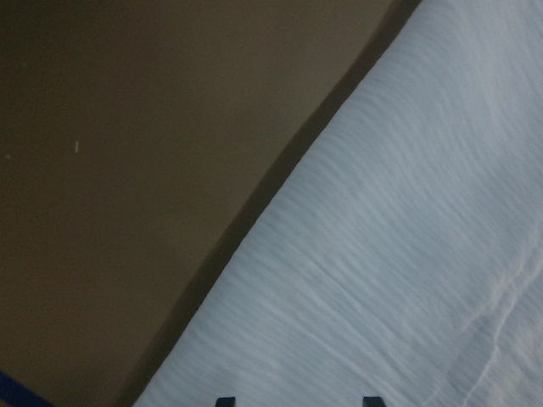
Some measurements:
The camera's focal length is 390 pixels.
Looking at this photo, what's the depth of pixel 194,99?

Approximately 18.9 cm.

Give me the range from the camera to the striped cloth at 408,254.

Approximately 22.5 cm.

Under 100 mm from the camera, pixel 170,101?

No.

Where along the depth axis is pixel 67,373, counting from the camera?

Approximately 18.1 cm.

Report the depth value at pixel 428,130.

Approximately 22.5 cm.

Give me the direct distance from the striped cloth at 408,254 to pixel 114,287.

Approximately 15.7 cm.

